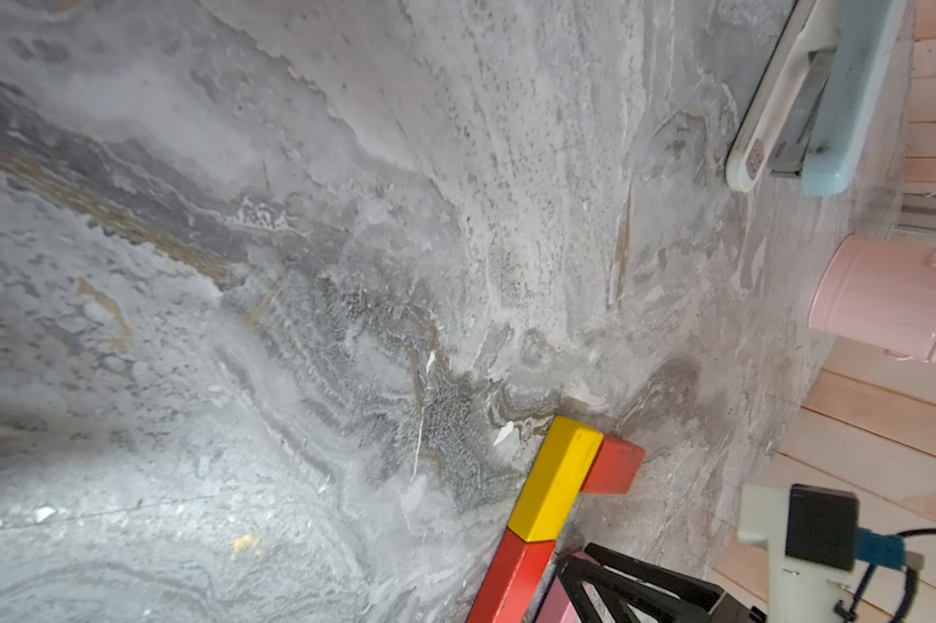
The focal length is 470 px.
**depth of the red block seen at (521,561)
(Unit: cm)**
Roughly 23.3 cm from the viewpoint.

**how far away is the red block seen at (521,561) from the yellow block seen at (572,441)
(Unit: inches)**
That's roughly 2.4 in.

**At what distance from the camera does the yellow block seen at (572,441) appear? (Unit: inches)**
Somewhere near 8.8 in.

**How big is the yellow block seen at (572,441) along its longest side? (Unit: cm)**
That's around 5.9 cm.

